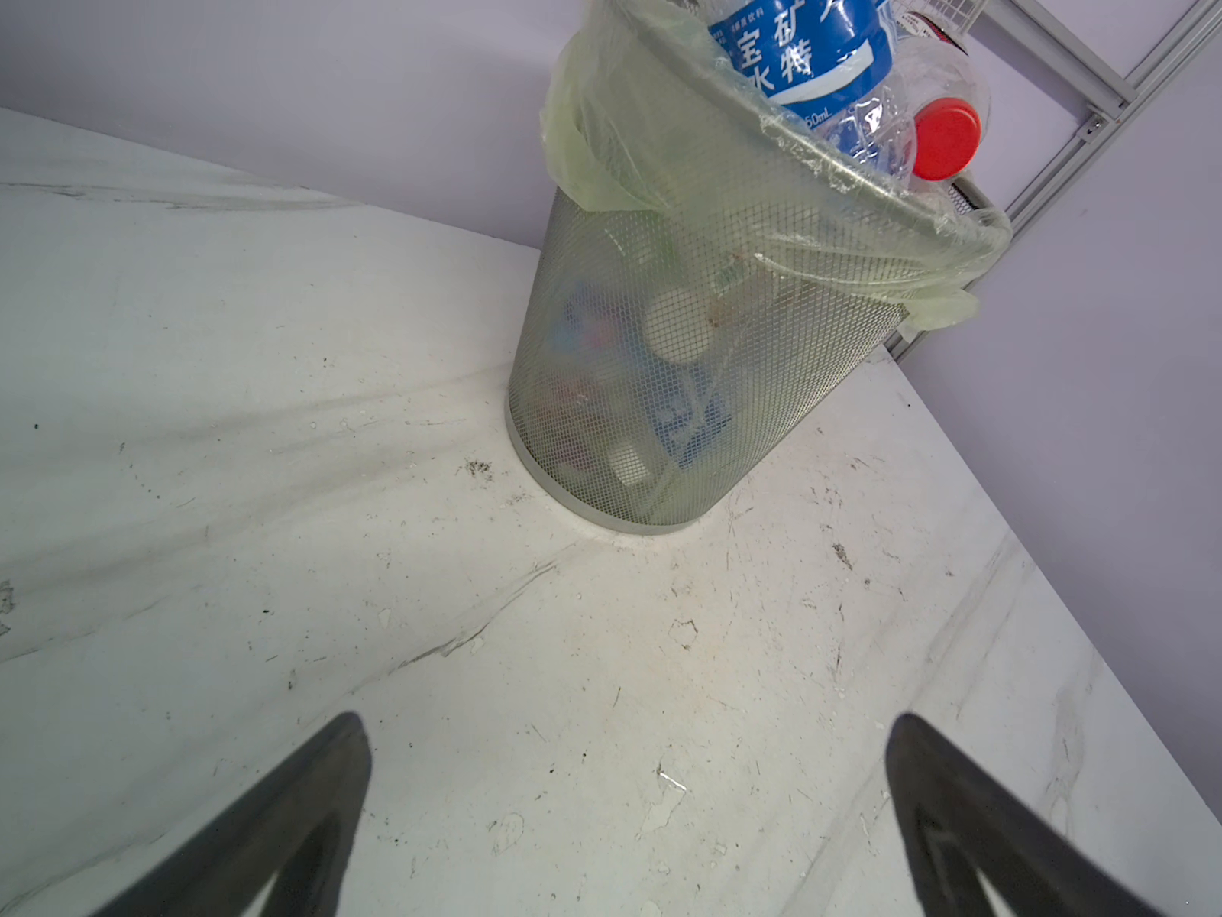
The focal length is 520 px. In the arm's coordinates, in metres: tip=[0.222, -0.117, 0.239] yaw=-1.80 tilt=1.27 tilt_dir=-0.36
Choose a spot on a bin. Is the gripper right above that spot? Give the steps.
Bin: pixel (735, 259)
Going straight down, the gripper lands at: (441, 894)
Offset right in the picture ≈ 0.046 m
Offset up in the picture ≈ 0.198 m
Picture right, in the arm's axes = (cos(yaw), sin(yaw)) = (cos(-1.80), sin(-1.80)) = (-0.227, -0.974)
Picture up, in the arm's axes = (-sin(yaw), cos(yaw)) = (0.974, -0.227)
Move = offset right × picture right + offset up × picture up = 0.046 × (-0.227, -0.974) + 0.198 × (0.974, -0.227) = (0.182, -0.090) m
Target = tip + move = (0.222, -0.117) + (0.182, -0.090) = (0.404, -0.207) m
Distance to move = √(0.182² + (-0.090)²) = 0.203 m
Lined up (within 0.02 m)? 0.203 ≥ 0.02, so no
